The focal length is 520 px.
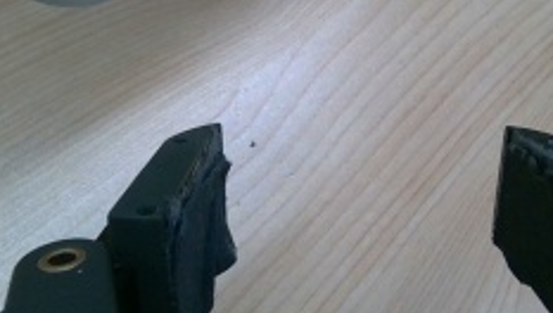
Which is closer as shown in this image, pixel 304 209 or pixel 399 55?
pixel 304 209

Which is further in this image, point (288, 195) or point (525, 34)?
point (525, 34)

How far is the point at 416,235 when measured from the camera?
17.9cm

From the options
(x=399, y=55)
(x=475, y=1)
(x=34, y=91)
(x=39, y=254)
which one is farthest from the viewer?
(x=475, y=1)

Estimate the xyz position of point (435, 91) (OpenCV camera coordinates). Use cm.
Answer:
(6.4, -2.6, 20.4)

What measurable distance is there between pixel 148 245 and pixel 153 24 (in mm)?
128

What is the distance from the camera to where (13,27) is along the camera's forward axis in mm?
173

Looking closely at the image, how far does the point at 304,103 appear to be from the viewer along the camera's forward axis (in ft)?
0.616

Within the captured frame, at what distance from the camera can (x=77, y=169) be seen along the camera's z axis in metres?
0.161

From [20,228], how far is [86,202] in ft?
0.062

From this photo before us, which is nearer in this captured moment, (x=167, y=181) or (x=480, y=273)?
(x=167, y=181)

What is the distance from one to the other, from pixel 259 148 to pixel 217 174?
0.265ft

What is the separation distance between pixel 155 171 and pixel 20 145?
91mm

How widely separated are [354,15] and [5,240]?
147 millimetres

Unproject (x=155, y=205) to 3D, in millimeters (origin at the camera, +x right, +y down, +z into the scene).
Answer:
(-18, 7, 78)

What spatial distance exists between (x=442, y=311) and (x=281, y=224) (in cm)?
6.2

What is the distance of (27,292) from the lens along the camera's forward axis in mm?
67

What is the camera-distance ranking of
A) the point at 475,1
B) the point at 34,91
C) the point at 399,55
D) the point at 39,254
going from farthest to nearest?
the point at 475,1, the point at 399,55, the point at 34,91, the point at 39,254

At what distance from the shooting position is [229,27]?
0.630ft

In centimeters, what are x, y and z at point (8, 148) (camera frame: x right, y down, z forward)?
(-8.0, -0.2, 15.9)

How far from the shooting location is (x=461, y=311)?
172 mm

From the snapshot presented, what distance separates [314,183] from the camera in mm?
177

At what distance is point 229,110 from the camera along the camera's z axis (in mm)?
180
